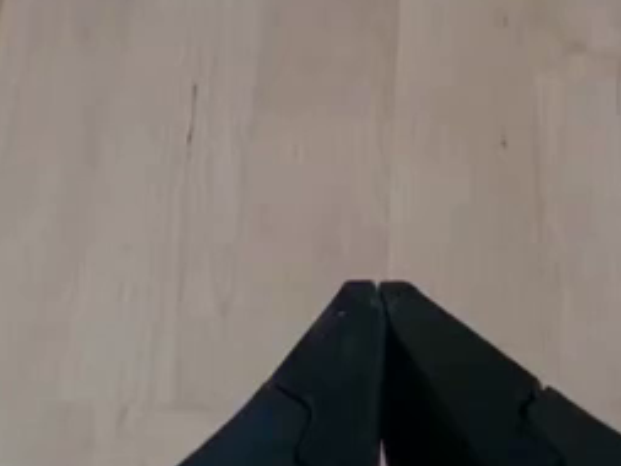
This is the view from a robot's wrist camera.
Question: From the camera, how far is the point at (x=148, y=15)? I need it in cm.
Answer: 27.2 cm

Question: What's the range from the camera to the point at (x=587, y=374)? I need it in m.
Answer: 0.233 m

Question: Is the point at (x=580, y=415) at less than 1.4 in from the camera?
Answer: No

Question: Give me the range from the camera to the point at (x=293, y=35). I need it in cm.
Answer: 27.0 cm

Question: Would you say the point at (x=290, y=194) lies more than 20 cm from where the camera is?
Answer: Yes

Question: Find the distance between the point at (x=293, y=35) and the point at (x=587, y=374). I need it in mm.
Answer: 143 mm

